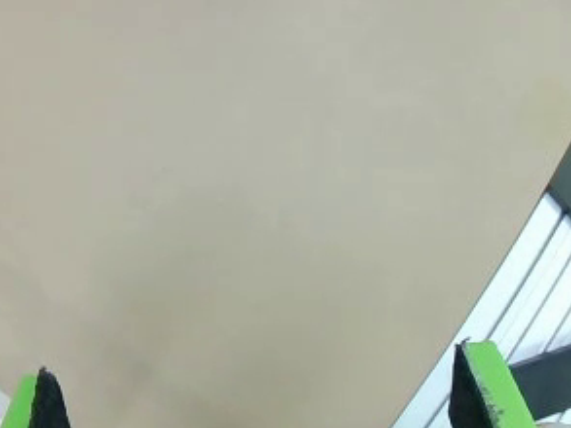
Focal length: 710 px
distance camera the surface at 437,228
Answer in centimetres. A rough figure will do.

The surface at 437,228 is at a depth of 47 cm.

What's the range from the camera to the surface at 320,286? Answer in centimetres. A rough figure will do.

Seen from the camera, the surface at 320,286 lies at a depth of 46 cm.

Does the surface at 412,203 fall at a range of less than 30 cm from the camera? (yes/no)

no

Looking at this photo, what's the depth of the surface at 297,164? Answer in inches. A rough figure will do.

From the viewpoint of this photo, the surface at 297,164 is 18 in away.

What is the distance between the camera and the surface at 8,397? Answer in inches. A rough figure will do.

The surface at 8,397 sits 17 in from the camera.

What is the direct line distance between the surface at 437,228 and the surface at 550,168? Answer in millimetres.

The real-world distance between the surface at 437,228 and the surface at 550,168 is approximately 97 mm.

